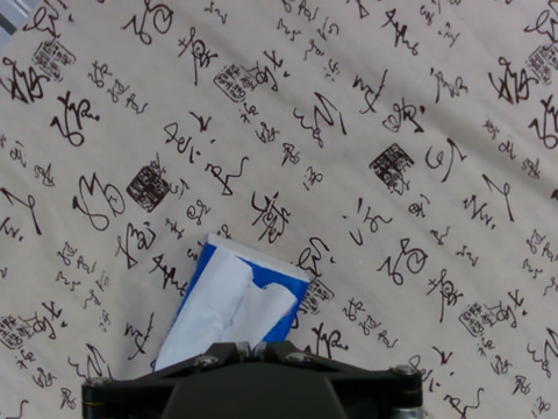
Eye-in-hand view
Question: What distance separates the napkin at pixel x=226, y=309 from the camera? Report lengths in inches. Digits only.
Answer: 15.9

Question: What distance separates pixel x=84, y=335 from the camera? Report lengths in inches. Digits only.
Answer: 18.4

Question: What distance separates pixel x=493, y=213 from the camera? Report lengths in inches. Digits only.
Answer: 19.2

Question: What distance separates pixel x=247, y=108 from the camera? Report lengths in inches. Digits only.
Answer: 18.1

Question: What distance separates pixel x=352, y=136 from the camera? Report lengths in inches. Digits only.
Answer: 18.3

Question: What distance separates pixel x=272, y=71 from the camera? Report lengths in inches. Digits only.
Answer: 17.8

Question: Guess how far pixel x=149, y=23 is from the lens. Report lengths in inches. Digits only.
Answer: 17.4

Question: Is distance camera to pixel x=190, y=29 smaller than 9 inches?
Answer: no

